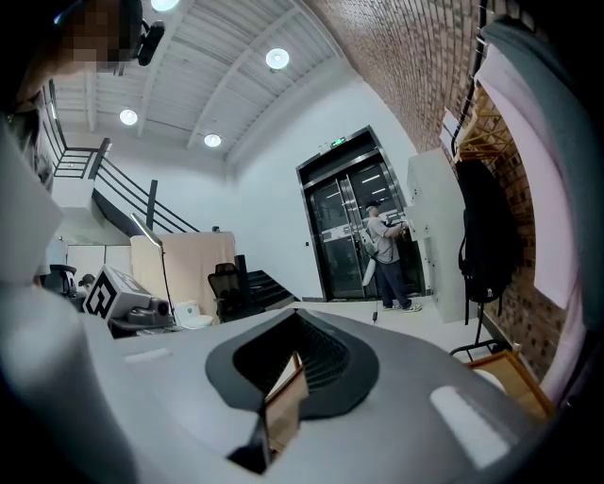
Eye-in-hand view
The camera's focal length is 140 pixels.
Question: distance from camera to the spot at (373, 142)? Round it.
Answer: About 92 in.

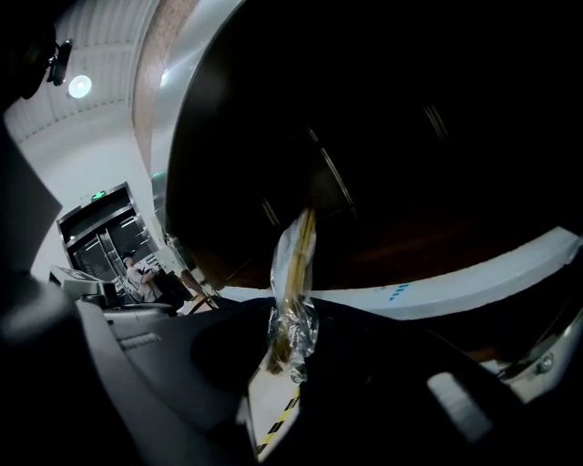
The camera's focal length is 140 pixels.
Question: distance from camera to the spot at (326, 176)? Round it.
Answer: About 18 in.

